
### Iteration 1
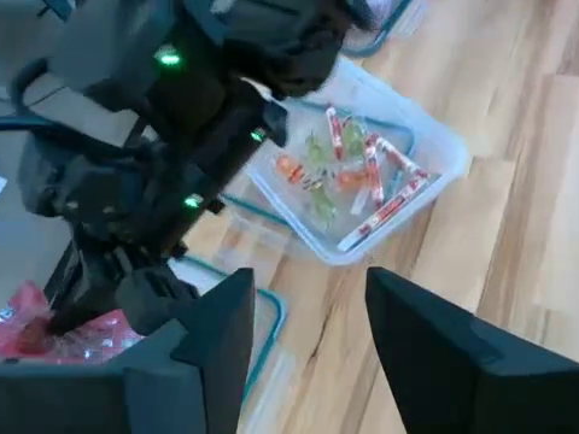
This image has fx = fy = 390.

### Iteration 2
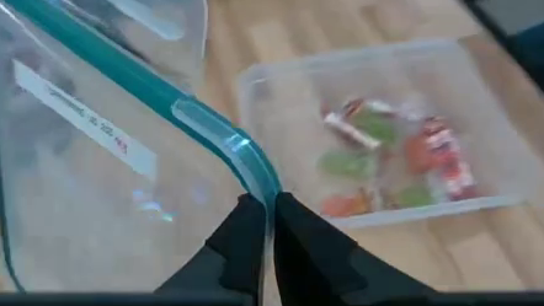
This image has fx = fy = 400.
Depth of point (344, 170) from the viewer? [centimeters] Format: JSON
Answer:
{"answer_cm": 43.8}
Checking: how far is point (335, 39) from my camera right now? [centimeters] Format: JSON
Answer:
{"answer_cm": 53.7}
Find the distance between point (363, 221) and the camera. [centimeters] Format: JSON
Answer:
{"answer_cm": 40.8}
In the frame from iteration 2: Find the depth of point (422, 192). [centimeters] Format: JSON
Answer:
{"answer_cm": 42.5}
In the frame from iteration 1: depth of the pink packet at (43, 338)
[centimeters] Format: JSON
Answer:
{"answer_cm": 27.6}
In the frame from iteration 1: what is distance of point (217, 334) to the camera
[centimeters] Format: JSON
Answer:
{"answer_cm": 6.7}
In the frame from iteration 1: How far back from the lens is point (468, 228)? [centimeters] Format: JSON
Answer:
{"answer_cm": 43.1}
